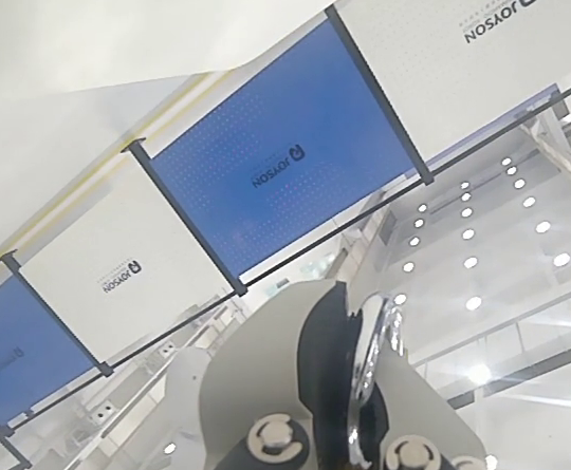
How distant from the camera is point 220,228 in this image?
11.755ft

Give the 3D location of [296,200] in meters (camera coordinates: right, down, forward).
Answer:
(0.075, -0.217, 3.351)

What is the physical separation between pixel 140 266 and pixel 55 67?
368.2 cm

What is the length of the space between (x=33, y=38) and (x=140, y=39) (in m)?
0.095

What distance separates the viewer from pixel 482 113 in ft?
9.330

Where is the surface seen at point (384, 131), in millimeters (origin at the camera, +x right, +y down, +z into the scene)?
(577, -599, 3050)

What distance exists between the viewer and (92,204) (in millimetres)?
3825

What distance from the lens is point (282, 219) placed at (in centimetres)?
342.2

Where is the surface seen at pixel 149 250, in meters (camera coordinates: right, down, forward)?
(-0.956, 0.122, 3.799)

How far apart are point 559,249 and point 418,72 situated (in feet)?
20.542

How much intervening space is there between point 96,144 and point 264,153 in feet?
3.097

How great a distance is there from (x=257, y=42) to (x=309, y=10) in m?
0.060

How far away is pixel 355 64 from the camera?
9.838 feet

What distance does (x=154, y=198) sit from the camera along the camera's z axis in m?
3.652

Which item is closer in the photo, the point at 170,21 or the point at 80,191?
the point at 170,21

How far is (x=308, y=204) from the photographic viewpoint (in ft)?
10.938

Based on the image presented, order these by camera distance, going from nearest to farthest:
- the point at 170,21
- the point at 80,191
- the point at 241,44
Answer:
the point at 170,21, the point at 241,44, the point at 80,191

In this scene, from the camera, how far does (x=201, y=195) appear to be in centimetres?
355.3

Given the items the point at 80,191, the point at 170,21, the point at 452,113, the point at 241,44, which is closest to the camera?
the point at 170,21

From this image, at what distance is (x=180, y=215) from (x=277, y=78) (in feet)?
3.676

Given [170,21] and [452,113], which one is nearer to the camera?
[170,21]

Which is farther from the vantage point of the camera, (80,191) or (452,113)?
(80,191)

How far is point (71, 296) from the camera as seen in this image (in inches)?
163.41
